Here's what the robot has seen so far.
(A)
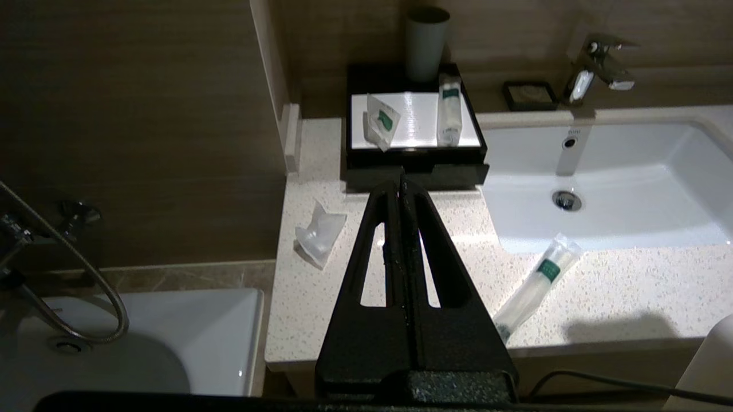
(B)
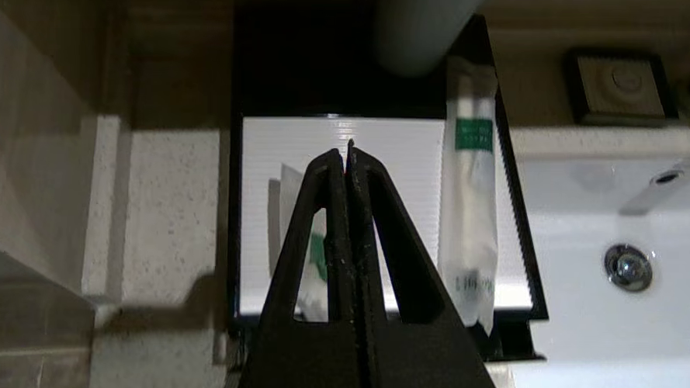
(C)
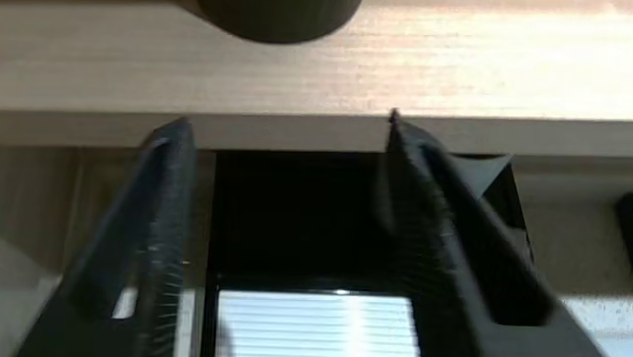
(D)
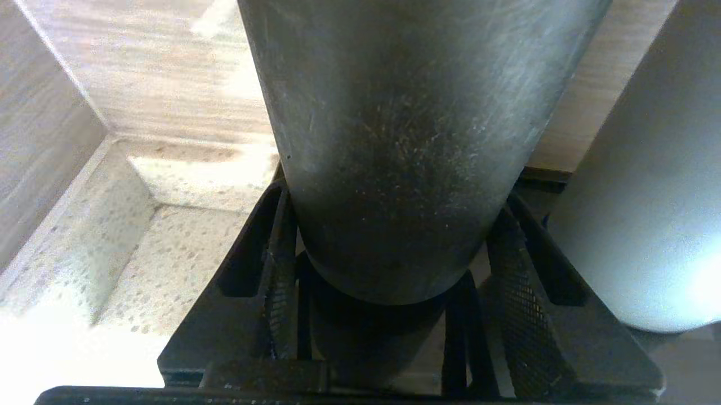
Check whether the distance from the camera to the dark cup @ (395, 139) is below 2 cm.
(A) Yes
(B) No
(B)

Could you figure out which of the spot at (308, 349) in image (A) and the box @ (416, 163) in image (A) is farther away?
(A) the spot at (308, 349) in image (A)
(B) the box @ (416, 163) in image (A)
(B)

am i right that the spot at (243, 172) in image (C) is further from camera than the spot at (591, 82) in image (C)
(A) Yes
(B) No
(A)

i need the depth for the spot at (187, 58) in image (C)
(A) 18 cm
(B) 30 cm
(A)

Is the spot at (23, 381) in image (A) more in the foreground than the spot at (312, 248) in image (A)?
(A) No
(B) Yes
(A)

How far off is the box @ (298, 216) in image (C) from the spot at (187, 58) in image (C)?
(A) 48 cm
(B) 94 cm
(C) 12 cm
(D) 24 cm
(D)

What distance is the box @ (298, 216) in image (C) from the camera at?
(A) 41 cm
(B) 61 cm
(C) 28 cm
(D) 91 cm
(A)

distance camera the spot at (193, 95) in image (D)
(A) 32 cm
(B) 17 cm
(B)

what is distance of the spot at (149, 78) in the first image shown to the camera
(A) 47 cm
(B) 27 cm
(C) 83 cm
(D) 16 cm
(A)

